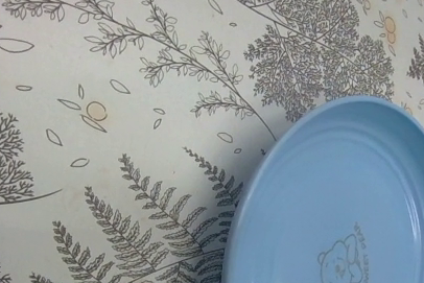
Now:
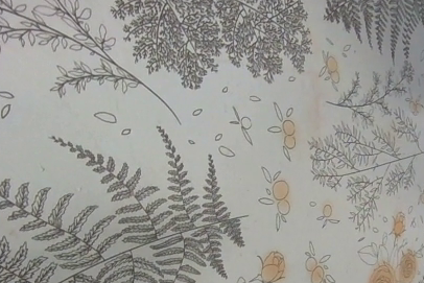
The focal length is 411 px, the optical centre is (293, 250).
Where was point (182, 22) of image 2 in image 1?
[294, 67]
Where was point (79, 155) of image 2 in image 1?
[201, 164]
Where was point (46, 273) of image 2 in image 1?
[160, 256]
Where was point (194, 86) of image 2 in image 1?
[295, 120]
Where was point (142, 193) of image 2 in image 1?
hidden
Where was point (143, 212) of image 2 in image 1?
hidden
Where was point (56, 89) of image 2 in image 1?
[194, 110]
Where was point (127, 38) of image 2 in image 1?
[252, 76]
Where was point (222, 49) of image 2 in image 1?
[321, 92]
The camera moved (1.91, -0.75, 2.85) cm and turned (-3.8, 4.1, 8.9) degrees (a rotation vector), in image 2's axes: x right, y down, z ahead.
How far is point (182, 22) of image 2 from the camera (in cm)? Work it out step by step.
Same point in image 1: (294, 67)
Lens distortion: small
Corrected for the turn = (294, 67) rotated by (3.8, -4.1, -8.9) degrees = (233, 37)
Disparity in x = 233 - 182 = 51 px
Pixels from centre = 233 - 293 = -60 px
Depth = (focal length * move right - pixels from centre * move ahead) / disparity = (411 * 1.91 - (-60) * 2.85) / 51 = (785.01 - (-171)) / 51 = 956.01 / 51 = 18.7 cm
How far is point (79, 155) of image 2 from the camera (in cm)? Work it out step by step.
Same point in image 1: (201, 164)
Lens distortion: small
Corrected for the turn = (201, 164) rotated by (3.8, -4.1, -8.9) degrees = (153, 151)
Disparity in x = 153 - 79 = 74 px
Pixels from centre = 153 - 293 = -140 px
Depth = (focal length * move right - pixels from centre * move ahead) / disparity = (411 * 1.91 - (-140) * 2.85) / 74 = (785.01 - (-399)) / 74 = 1184.01 / 74 = 16.0 cm
